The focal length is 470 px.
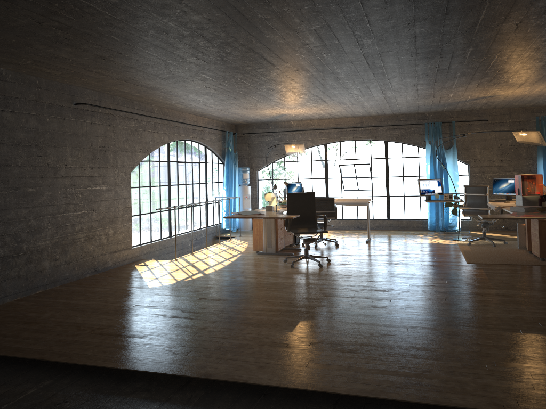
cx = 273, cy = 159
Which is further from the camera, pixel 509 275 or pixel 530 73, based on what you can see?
pixel 530 73

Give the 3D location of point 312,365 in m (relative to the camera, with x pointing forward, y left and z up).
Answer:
(3.16, -0.26, -1.39)

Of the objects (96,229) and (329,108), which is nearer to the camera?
(96,229)

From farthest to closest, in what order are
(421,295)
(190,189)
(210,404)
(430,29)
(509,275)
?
(190,189), (509,275), (421,295), (430,29), (210,404)

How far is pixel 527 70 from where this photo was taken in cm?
595

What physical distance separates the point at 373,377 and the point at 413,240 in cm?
598

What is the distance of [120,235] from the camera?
6.96m

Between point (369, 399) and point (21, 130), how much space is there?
14.9 ft

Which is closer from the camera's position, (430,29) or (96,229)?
(430,29)

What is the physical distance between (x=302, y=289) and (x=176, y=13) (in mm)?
3255

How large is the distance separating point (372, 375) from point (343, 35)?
2765 millimetres

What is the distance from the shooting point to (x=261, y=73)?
5671 millimetres

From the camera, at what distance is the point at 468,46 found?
4678 millimetres

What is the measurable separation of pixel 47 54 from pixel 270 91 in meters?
3.23

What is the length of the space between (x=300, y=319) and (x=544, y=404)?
203 centimetres

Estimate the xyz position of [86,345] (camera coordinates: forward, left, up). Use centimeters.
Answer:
(367, 145, -145)

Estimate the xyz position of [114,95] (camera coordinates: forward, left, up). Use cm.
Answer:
(688, 232, 93)

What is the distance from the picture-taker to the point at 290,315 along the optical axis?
4292mm

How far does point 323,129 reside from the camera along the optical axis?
10.6 metres

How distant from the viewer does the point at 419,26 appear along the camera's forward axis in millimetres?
4010

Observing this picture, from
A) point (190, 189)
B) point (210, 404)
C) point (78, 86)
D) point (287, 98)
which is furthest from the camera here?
point (190, 189)

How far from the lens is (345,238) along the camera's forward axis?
9208 millimetres

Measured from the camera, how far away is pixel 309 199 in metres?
6.97
